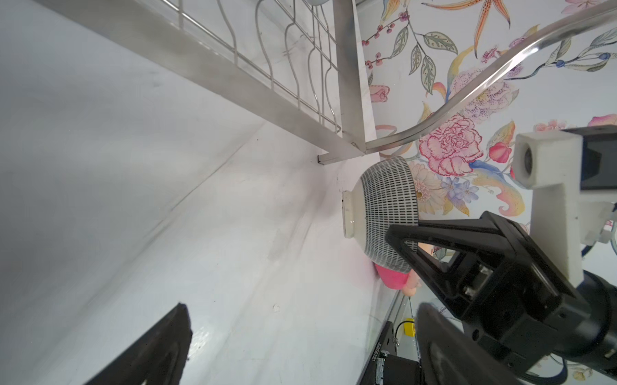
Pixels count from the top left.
closer to viewer the spot at pixel (242, 198) vs the spot at pixel (346, 213) - The spot at pixel (242, 198).
line length the pink toy near (392, 280) to the spot at pixel (526, 344) - 28.9 centimeters.
real distance the spot at pixel (191, 314) to the spot at pixel (242, 198) - 8.9 centimeters.
the spot at pixel (191, 314) z distance from camera - 15.7 centimeters.
closer one (the pink toy near (392, 280), the spot at pixel (525, 154)) - The spot at pixel (525, 154).
the spot at pixel (525, 154) to the spot at pixel (346, 213) dist - 14.1 centimeters.
the spot at pixel (526, 344) vs the spot at pixel (42, 380) closest - The spot at pixel (42, 380).
the spot at pixel (209, 288) distance to camera - 17.0 centimeters.
